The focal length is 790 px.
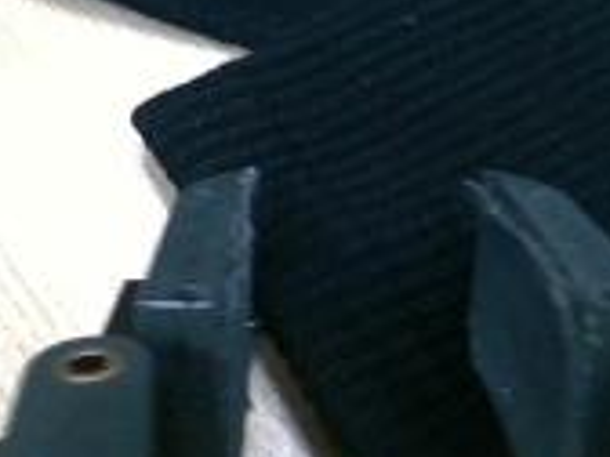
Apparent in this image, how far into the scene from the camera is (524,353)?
7.6cm

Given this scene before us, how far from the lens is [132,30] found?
0.14 m

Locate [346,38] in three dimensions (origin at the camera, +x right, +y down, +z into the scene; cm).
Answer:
(0.7, -3.1, 12.6)

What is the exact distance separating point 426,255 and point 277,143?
1.21 inches

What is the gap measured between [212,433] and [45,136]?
75 millimetres

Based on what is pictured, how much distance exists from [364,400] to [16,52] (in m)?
0.08

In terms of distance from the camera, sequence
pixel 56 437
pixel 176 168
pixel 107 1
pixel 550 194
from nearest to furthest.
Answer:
1. pixel 56 437
2. pixel 550 194
3. pixel 176 168
4. pixel 107 1

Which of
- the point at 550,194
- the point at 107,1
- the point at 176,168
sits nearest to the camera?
the point at 550,194

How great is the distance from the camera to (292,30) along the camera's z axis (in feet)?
0.43

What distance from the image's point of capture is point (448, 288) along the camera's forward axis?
0.10 m

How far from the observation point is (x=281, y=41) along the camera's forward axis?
5.06 inches

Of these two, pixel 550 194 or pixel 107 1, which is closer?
pixel 550 194

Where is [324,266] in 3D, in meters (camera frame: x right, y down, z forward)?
(0.002, 0.005, 0.098)

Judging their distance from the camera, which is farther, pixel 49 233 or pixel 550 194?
pixel 49 233

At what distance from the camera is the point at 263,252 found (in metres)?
0.10

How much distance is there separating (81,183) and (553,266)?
3.08 inches

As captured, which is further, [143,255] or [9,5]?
[9,5]

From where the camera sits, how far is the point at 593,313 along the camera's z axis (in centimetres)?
6.5

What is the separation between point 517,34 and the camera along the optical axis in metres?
0.13

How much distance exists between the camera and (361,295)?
0.10 meters

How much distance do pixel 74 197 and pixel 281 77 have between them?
0.123 ft

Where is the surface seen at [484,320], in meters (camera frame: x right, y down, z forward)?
(0.020, 0.010, 0.087)

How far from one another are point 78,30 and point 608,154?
0.09m
